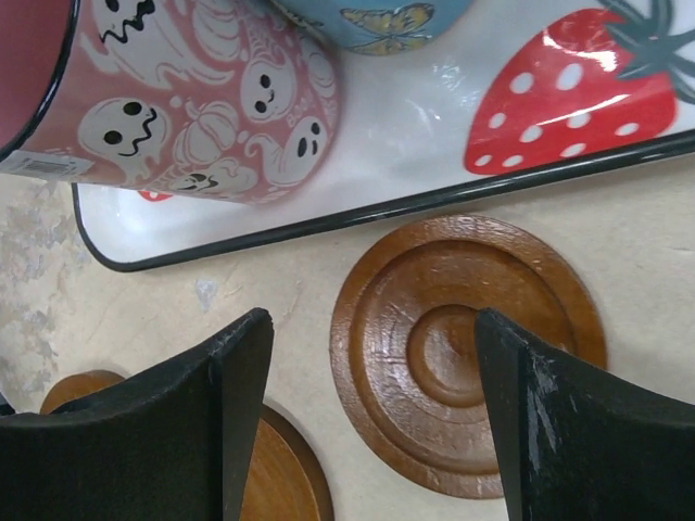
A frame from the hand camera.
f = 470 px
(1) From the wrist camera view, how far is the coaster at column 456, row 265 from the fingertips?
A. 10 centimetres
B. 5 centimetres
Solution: B.
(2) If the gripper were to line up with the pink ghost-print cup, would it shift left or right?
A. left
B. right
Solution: A.
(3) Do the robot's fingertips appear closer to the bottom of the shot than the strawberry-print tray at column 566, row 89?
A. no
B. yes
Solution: B.
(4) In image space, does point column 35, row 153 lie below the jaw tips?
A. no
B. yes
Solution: A.
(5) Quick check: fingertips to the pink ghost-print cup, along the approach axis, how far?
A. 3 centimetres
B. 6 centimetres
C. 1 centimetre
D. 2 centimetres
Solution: A.
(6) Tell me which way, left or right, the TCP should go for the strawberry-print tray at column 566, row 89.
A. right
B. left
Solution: A.
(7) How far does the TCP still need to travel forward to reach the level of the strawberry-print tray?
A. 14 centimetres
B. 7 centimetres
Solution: B.
